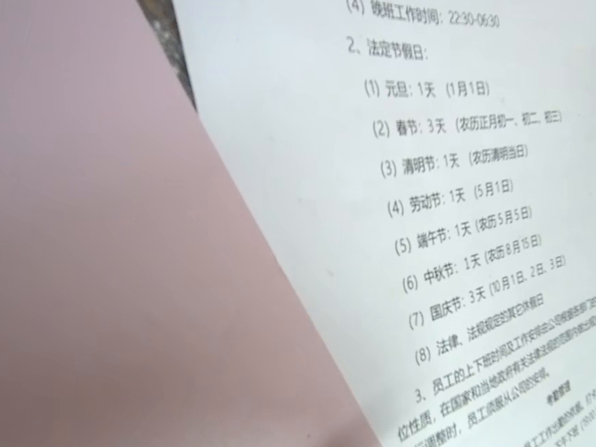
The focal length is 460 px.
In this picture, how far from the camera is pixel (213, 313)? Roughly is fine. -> 10 cm
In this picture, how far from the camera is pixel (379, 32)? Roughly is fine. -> 13 cm
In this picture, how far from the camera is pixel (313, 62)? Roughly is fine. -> 12 cm
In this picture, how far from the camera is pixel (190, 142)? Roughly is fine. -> 10 cm
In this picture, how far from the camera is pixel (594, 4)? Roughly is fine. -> 18 cm
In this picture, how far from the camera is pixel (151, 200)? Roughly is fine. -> 10 cm
